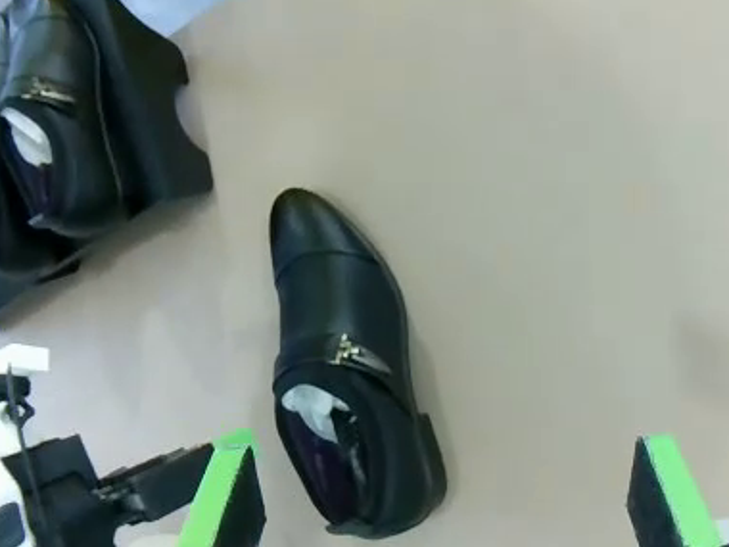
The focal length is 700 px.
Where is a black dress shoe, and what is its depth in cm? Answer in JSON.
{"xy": [355, 434], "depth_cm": 44.3}
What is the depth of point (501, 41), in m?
0.50
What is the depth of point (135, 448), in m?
0.65
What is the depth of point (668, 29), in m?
0.45
